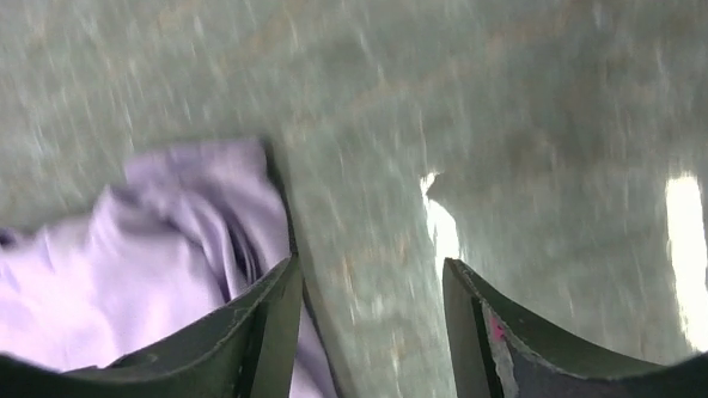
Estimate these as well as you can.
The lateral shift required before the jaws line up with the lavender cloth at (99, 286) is 13.7cm to the left.
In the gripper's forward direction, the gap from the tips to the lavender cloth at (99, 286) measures 3.9cm.
